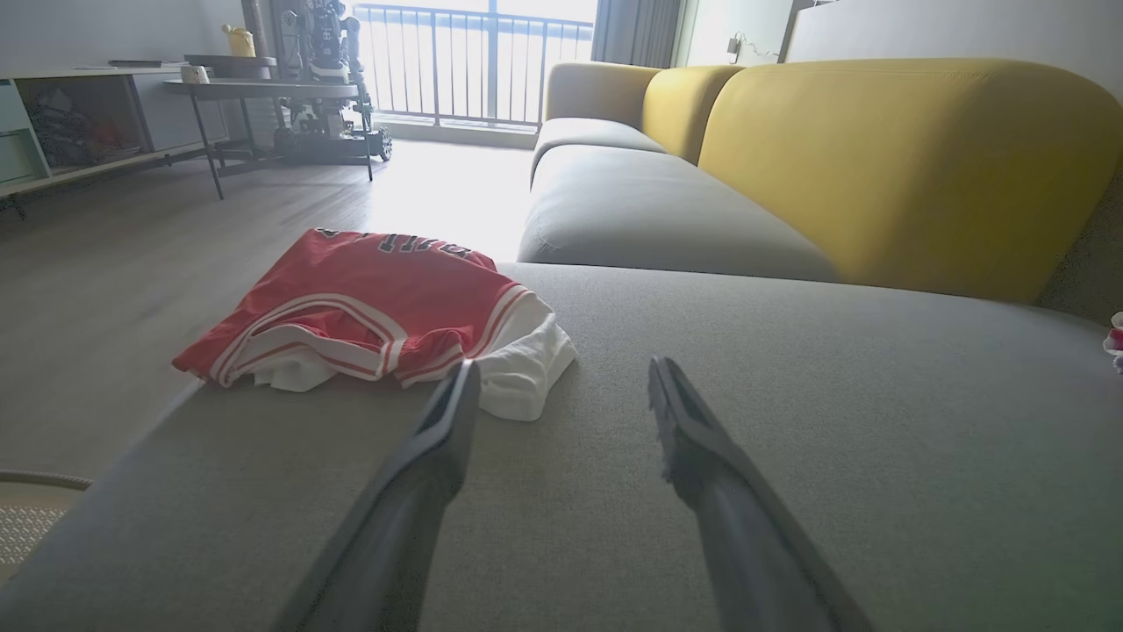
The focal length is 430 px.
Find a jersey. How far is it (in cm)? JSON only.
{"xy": [368, 304], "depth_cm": 35.6}
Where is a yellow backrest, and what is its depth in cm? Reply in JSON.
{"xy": [904, 166], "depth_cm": 67.1}
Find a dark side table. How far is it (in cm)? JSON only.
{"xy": [265, 90], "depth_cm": 186.8}
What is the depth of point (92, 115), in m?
1.75
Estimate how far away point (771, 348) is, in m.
0.37
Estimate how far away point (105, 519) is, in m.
0.22
